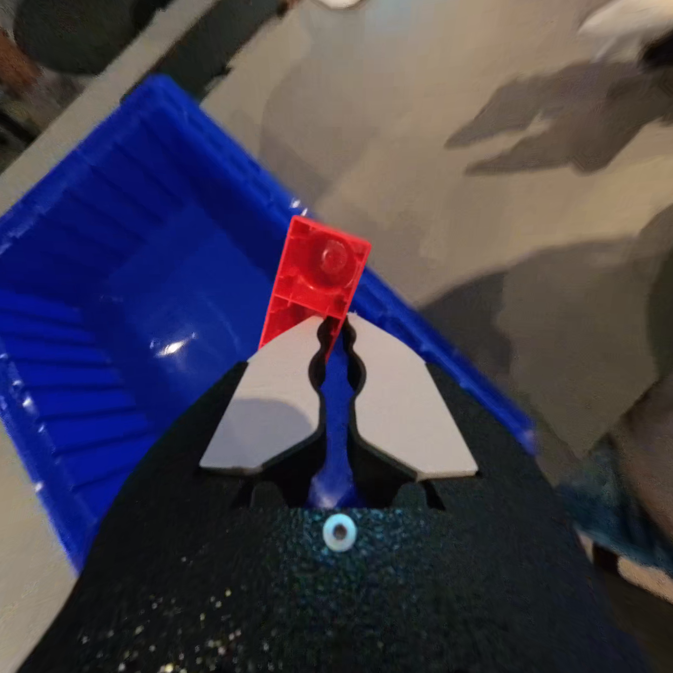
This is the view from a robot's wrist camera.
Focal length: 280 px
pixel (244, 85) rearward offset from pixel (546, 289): 0.104 m
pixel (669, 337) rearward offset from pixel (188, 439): 0.170 m
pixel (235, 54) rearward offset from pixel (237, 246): 0.059 m
